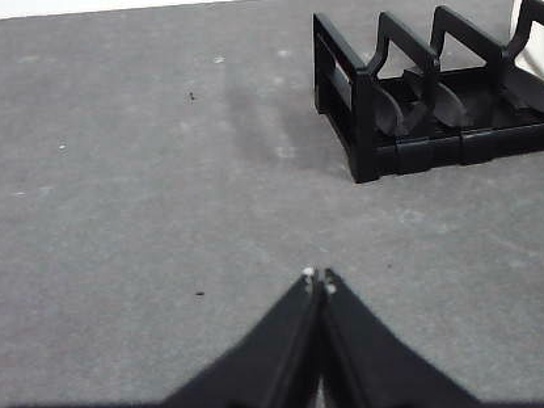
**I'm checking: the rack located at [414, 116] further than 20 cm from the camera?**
yes

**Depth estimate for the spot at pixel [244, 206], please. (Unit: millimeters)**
about 372 mm

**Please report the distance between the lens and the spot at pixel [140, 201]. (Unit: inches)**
about 15.1 in

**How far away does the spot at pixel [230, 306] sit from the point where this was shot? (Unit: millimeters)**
about 302 mm

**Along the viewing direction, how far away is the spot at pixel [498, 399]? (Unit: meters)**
about 0.249 m

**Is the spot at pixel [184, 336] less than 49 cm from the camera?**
yes

